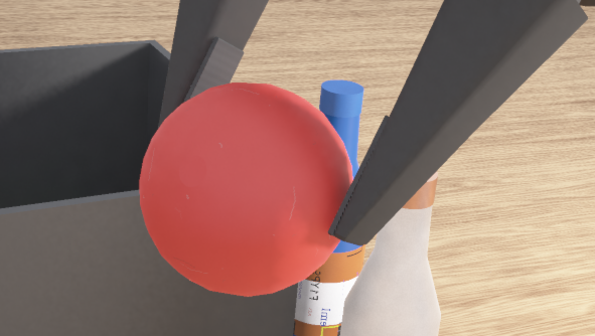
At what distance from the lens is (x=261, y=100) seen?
27.2cm

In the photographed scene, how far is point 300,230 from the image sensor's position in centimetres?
26.5

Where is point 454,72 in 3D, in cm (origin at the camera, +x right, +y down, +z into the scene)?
(4.0, -2.4, 25.8)

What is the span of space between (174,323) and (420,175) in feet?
1.171

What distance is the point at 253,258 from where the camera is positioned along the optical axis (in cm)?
26.5

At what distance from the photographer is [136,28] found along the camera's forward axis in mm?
1571

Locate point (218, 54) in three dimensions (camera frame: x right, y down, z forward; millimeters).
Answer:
(-23, -34, 304)

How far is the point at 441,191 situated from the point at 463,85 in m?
0.873

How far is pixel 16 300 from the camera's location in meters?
0.546

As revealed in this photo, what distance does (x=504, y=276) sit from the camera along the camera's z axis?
959mm

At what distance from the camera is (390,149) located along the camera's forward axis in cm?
26.5

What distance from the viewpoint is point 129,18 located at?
1617mm

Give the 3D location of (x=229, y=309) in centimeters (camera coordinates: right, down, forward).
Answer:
(-4.1, 8.5, 61.6)

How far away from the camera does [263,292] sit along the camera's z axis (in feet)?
0.918
